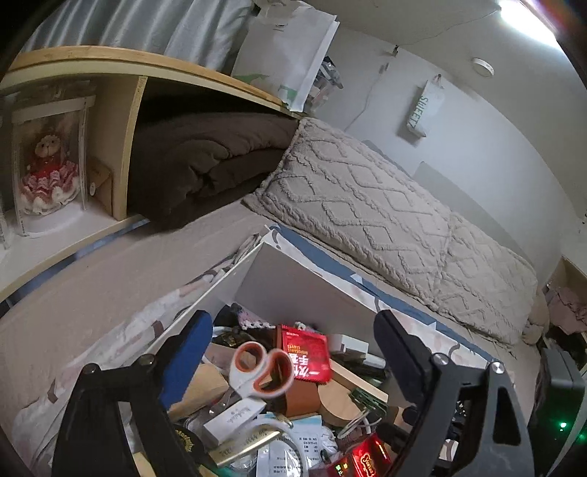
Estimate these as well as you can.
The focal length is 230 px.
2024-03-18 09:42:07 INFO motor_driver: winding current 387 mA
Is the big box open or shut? Open
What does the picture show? A gripper with two dark fingers is over a white box full of mixed household items, with a quilted cushion, a folded dark blanket and a wooden shelf behind it.
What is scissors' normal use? They are used for cutting things such as paper or fabric.
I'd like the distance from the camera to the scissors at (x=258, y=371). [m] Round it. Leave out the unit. 0.19
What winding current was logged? 387 mA
